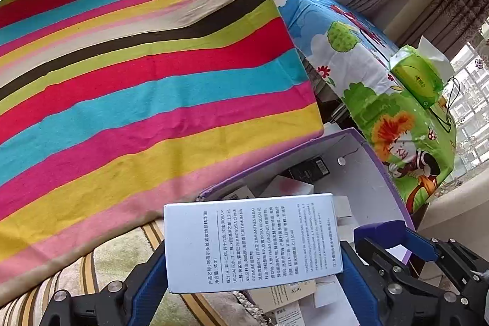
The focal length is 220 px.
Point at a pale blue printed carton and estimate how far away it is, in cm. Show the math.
Location: (251, 243)
Endpoints: (250, 199), (256, 289)
Apparent size = sqrt((256 - 250)^2 + (289 - 199)^2) = 90 px
Actual size ≈ 4.1 cm
Distance = focal length * actual size / apparent size = 220 * 4.1 / 90 = 10.0 cm
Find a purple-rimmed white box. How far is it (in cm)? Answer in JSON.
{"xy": [375, 163], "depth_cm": 34.9}
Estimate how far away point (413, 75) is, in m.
0.339
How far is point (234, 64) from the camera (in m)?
0.327
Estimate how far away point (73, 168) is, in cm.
17.3
